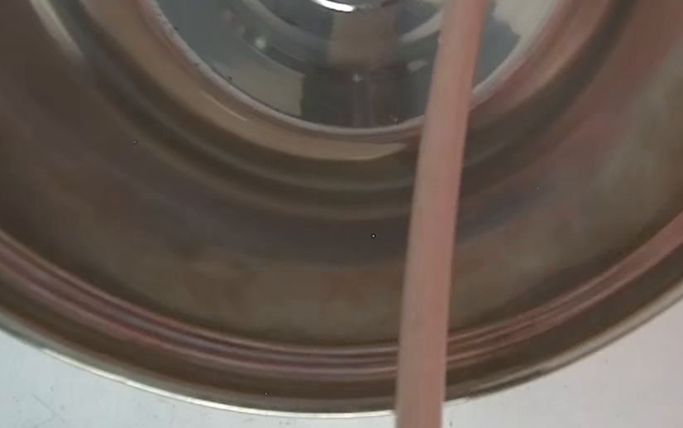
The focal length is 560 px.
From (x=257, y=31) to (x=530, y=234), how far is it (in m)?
0.135

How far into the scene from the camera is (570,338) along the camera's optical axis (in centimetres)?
13.5

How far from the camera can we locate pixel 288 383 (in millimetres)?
144

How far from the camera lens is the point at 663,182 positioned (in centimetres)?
13.8

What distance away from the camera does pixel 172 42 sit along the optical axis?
0.224 meters

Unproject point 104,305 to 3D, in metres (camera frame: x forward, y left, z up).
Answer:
(0.147, 0.056, -0.020)

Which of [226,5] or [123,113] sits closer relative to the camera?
[123,113]

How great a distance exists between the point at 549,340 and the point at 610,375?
0.174 m

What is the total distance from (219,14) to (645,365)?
25.9cm

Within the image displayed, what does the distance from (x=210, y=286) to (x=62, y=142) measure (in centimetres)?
5.9

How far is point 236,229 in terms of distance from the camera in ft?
0.589

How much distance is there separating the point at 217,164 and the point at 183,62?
4.6cm

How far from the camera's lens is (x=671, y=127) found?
0.143 meters

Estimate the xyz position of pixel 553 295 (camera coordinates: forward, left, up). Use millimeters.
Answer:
(141, -56, -20)

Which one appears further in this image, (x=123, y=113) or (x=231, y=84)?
(x=231, y=84)

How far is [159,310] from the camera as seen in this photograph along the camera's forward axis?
151 mm

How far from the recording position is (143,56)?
0.216 meters

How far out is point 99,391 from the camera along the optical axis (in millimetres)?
293

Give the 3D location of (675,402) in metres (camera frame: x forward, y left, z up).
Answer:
(0.282, -0.181, -0.095)

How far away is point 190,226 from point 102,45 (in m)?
0.077
